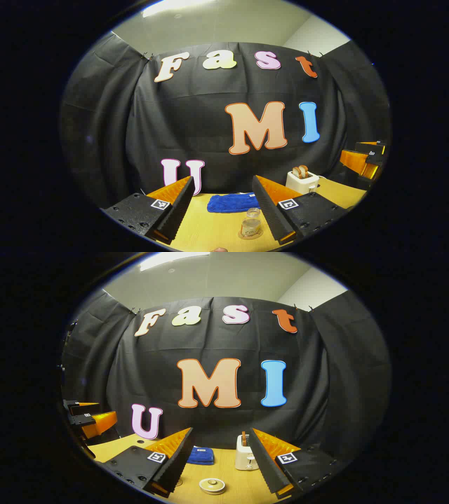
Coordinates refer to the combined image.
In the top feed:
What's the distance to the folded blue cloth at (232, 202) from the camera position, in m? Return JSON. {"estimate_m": 0.445}
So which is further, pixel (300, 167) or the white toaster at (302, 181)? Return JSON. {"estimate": "pixel (300, 167)"}
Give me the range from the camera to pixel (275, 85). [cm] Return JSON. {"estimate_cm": 62.2}
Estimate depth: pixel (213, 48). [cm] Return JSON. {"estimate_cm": 73.4}
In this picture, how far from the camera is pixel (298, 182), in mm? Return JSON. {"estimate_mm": 365}
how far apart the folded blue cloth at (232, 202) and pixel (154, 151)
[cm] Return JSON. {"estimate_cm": 57.0}
